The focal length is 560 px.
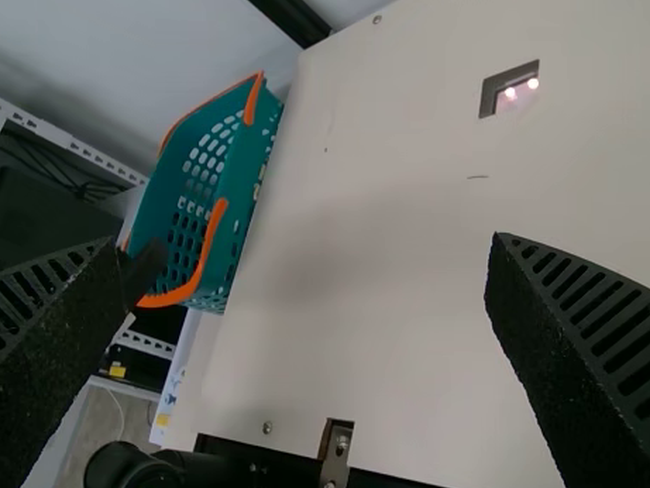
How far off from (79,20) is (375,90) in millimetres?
659

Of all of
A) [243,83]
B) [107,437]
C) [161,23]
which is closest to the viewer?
[243,83]

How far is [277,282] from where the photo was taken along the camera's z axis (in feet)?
2.283

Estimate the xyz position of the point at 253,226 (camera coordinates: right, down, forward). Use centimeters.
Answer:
(-10.2, -2.5, 79.2)

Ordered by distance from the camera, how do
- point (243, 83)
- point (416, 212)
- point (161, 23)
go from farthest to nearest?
point (161, 23)
point (243, 83)
point (416, 212)

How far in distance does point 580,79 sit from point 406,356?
0.963ft

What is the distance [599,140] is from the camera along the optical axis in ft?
1.485

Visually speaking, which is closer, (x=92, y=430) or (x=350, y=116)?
(x=350, y=116)

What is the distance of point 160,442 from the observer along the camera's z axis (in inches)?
48.63

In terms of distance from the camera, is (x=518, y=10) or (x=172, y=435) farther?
(x=172, y=435)

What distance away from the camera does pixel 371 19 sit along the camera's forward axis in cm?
79.4

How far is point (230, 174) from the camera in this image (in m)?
0.782

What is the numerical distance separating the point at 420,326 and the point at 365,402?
3.51 inches

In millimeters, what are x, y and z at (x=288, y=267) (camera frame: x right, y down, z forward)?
(-45, 29, 691)

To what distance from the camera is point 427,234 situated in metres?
0.547

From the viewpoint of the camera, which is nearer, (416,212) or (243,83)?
(416,212)

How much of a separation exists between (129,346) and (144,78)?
63.6cm

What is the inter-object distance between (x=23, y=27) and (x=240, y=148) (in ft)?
2.063

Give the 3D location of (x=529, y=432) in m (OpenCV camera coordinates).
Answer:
(0.150, 0.138, 0.398)

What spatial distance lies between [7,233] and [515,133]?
3.665 feet

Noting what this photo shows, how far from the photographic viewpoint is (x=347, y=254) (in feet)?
2.039

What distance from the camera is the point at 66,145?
1263mm

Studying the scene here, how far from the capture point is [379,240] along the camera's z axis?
0.593m
